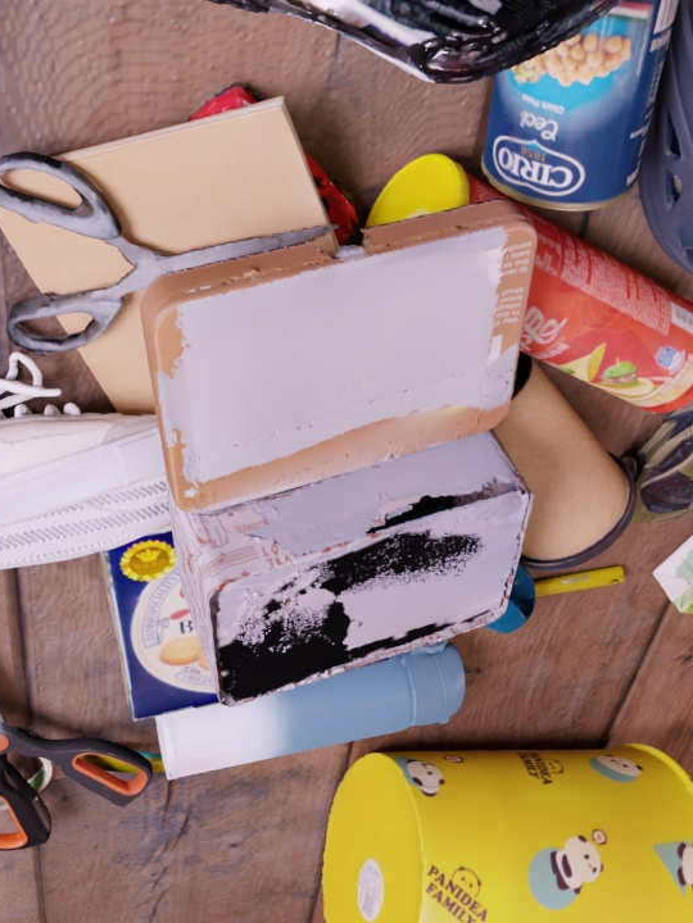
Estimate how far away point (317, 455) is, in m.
0.54
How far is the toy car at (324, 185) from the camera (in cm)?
56.2
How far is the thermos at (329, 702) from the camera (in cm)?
83.5
